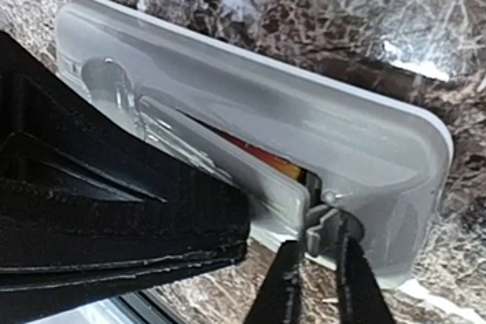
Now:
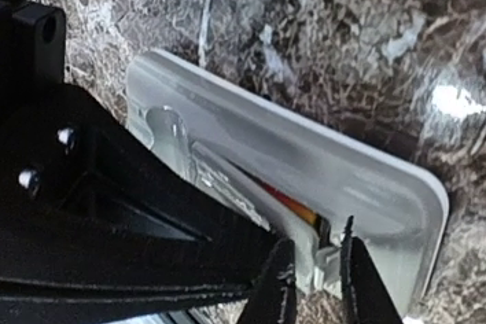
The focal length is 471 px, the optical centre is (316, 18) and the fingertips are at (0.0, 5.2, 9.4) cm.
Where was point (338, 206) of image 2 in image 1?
[326, 159]
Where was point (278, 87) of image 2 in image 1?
[236, 27]
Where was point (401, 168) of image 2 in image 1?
[398, 109]
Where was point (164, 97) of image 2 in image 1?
[102, 47]
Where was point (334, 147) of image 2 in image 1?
[315, 91]
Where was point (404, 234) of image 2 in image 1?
[404, 184]
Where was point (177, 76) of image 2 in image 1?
[115, 22]
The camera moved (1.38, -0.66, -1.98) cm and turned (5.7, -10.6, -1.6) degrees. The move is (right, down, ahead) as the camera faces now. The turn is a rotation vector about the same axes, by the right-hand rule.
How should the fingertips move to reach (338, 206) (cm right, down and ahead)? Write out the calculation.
In image 1: (326, 159)
Lens distortion: significant, but it mostly cancels in the depth
With the camera's turn undone = (326, 159) rotated by (-5.7, 10.6, 1.6) degrees = (412, 217)
Parallax in x = 412 - 338 = 74 px
Pixels from centre = 412 - 316 = 96 px
Depth = (focal length * move right - pixels from centre * move ahead) / parallax = (471 * 1.38 - 96 * (-1.98)) / 74 = (649.98 - (-190.08)) / 74 = 840.06 / 74 = 11.4 cm
Right of the camera ~ 0.6 cm
Down from the camera ~ 4.8 cm
Offset = (right, down, depth) - fingertips = (0.6, 4.8, 11.4) - (0.0, 5.2, 9.4) = (0.6, -0.4, 2.0) cm
Would the fingertips close on that exact spot? no
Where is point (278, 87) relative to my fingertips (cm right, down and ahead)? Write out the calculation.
In image 1: (236, 27)
Lens distortion: small
With the camera's turn undone = (236, 27) rotated by (-5.7, 10.6, 1.6) degrees = (323, 73)
Parallax in x = 323 - 278 = 45 px
Pixels from centre = 323 - 316 = 7 px
Depth = (focal length * move right - pixels from centre * move ahead) / parallax = (471 * 1.38 - 7 * (-1.98)) / 45 = (649.98 - (-13.86)) / 45 = 663.84 / 45 = 14.8 cm
Right of the camera = (x - centre x) * depth / focal length = (278 - 316) * 14.8 / 471 = -1.2 cm
Down from the camera = (y - centre y) * depth / focal length = (87 - 18) * 14.8 / 471 = 2.2 cm
Offset = (right, down, depth) - fingertips = (-1.2, 2.2, 14.8) - (0.0, 5.2, 9.4) = (-1.2, -3.0, 5.4) cm
Would the fingertips close on that exact spot? no
